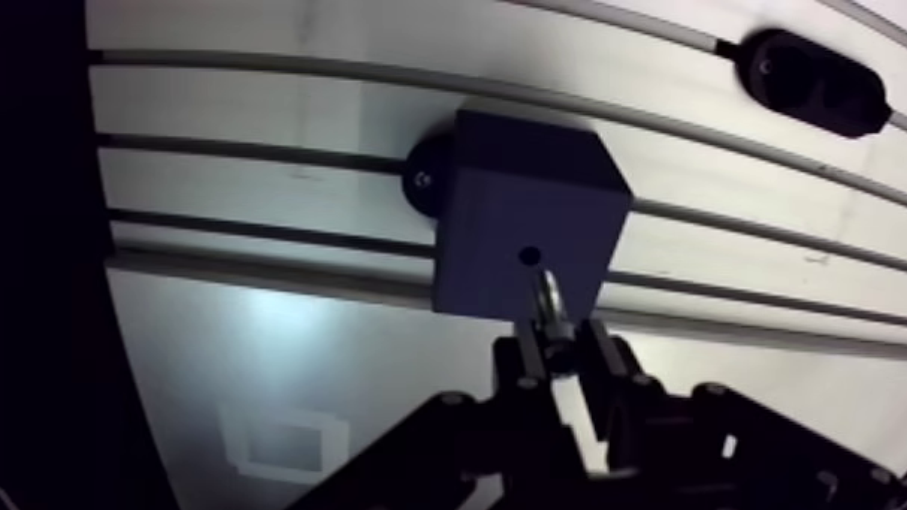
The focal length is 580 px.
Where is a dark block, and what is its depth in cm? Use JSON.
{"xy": [538, 187], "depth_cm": 22.6}
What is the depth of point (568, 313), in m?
0.264
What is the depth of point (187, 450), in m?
0.422
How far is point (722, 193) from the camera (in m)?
0.306
